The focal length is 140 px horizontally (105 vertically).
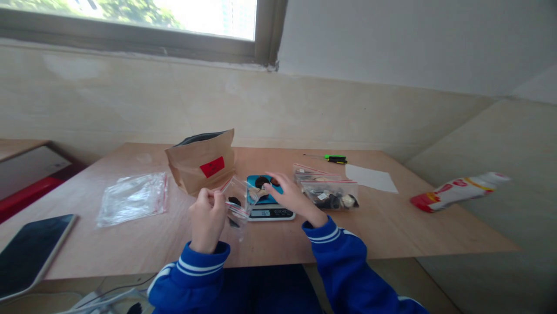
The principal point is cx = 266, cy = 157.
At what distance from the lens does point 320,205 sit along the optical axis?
1.243ft

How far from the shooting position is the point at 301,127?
57.8 centimetres

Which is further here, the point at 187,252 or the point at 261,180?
the point at 261,180

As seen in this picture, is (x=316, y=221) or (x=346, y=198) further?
(x=346, y=198)

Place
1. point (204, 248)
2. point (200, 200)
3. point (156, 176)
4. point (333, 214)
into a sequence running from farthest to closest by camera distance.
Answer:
point (156, 176) → point (333, 214) → point (200, 200) → point (204, 248)

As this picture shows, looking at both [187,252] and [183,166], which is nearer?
[187,252]

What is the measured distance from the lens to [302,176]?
466 mm

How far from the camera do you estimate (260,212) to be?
1.199ft

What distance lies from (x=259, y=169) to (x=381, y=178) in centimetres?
47.6

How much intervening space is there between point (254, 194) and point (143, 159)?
1.474 feet

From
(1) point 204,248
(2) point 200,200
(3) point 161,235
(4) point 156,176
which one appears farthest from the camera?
(4) point 156,176

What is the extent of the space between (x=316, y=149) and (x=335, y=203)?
14.39 inches

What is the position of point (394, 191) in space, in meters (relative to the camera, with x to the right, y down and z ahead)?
(0.449, 0.156, 0.487)

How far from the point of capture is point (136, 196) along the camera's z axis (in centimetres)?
37.3

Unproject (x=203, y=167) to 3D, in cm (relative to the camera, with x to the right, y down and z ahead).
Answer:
(-15.6, 3.1, 34.6)

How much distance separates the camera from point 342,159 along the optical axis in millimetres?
618

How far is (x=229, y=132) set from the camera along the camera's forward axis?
0.358m

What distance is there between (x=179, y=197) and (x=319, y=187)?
0.414 meters

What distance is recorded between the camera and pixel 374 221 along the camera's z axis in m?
0.390

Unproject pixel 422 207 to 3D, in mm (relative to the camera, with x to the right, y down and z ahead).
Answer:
(472, 198, 418)

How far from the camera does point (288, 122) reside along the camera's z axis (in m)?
0.554

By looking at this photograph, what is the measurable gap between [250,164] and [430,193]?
56.4 cm

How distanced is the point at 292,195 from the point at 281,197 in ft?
0.080
